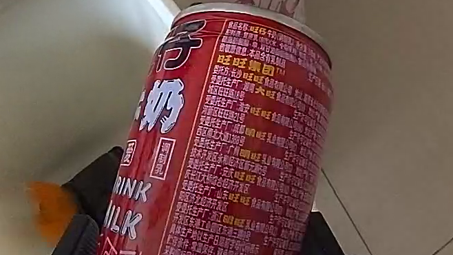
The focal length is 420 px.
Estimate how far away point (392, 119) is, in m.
0.463
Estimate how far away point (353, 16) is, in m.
0.501
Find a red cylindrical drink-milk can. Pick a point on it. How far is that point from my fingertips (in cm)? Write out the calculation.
Where the fingertips would meet: pixel (201, 231), depth ~ 12.9 cm
Red cylindrical drink-milk can: pixel (216, 189), depth ~ 8.6 cm
Ahead = object depth - fingertip depth = 8.6 - 12.9 = -4.3 cm
Right of the fingertips ~ 0.3 cm
Down from the fingertips ~ -2.1 cm
Distance = sqrt(ahead**2 + right**2 + down**2) = sqrt((-4.3)**2 + 0.3**2 + (-2.1)**2) = 4.8 cm
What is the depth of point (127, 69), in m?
0.355
